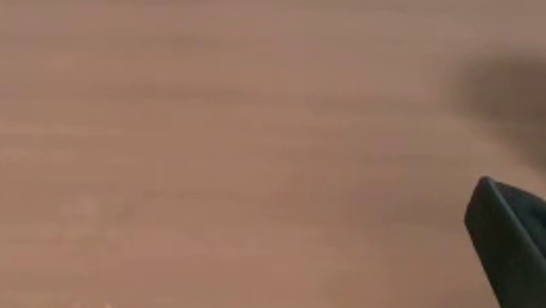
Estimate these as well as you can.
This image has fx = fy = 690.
How far from the camera would you say the spot at column 354, row 149 is? Use m.
Answer: 0.566
The spot at column 348, row 30 vs the spot at column 344, row 212: is the first one farther from the camera?
Answer: Yes.
Of the two, the spot at column 503, row 1 and the spot at column 419, row 91, which is closest to the camera?
Answer: spot at column 419, row 91
How far is the spot at column 101, row 246 from me, looking through this camera? Use m.
Answer: 0.438
What's the 3D distance the spot at column 348, row 30 to the spot at column 503, row 1? Use m.
Answer: 0.214
What's the depth to the spot at column 333, row 202? Use m.
Answer: 0.504
Any idea how far the spot at column 354, row 149 is from the spot at column 333, row 202? Use m.
Answer: 0.075
